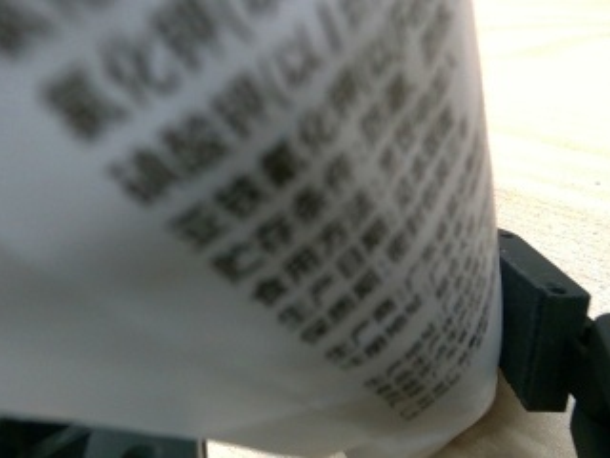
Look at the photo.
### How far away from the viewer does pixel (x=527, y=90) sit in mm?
Around 142 mm.

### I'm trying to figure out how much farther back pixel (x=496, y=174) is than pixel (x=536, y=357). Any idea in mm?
Around 57 mm.

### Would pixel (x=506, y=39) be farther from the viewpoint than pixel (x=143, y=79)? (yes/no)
Yes.

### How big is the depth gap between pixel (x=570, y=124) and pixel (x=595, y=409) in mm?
Around 62 mm.

